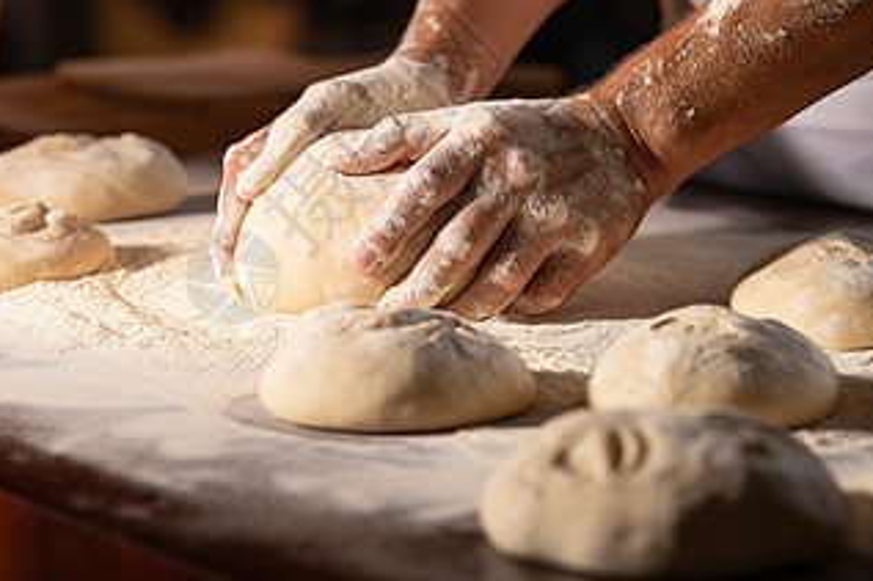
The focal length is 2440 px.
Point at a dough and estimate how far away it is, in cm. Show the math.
Pixel: (392, 373)
Opposite edges: (265, 370), (532, 375)
Apparent span = sqrt((532 - 265)^2 + (375 - 370)^2) = 267 px
Physical span ≈ 13.0 cm
Depth = focal length * physical span / apparent span = 2440 * 13.0 / 267 = 118.8 cm
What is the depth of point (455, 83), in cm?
157.1
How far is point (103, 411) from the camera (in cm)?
121.1
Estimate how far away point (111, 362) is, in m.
1.297
